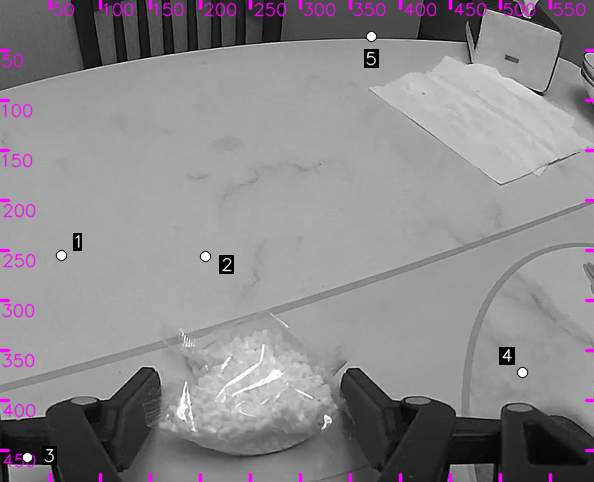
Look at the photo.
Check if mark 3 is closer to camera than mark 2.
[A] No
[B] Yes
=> [B]
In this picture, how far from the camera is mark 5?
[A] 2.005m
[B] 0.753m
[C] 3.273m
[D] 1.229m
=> [D]
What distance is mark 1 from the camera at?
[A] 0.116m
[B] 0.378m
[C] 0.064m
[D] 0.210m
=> [D]
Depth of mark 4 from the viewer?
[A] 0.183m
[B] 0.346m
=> [A]
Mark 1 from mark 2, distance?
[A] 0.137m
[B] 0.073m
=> [B]
